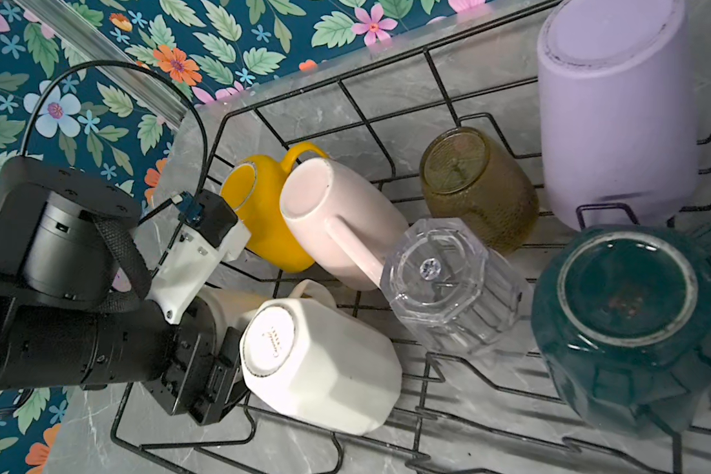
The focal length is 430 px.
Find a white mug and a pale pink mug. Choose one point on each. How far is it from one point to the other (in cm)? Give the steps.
White mug: pixel (322, 368), depth ≈ 27.1 cm
Pale pink mug: pixel (344, 220), depth ≈ 32.3 cm
Gap across the image ≈ 9.3 cm
Depth gap = 32.3 - 27.1 = 5.2 cm
Straight-line distance = √(gap across the image² + depth gap²) = √(9.3² + 5.2²) = 10.7 cm
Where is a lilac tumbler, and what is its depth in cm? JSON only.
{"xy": [619, 148], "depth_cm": 22.8}
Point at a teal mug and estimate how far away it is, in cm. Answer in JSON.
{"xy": [632, 325], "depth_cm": 17.0}
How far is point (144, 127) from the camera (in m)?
0.87
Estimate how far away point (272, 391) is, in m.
0.27
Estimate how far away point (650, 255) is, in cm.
17.6
